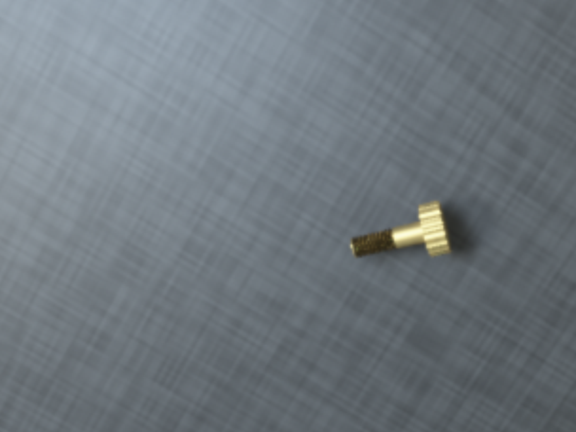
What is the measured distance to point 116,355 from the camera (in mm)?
218

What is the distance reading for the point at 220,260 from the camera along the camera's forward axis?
8.13 inches

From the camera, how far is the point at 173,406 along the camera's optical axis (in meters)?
0.216

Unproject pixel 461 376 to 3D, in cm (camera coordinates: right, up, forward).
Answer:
(5.0, -4.6, 19.3)

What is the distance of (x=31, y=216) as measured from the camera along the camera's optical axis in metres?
0.219

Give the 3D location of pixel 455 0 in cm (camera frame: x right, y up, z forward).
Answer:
(4.4, 5.6, 18.1)

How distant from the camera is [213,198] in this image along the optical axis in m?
0.205

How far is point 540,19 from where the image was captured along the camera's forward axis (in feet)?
0.575

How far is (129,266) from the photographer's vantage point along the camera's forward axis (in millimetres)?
214

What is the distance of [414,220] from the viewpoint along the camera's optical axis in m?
0.191
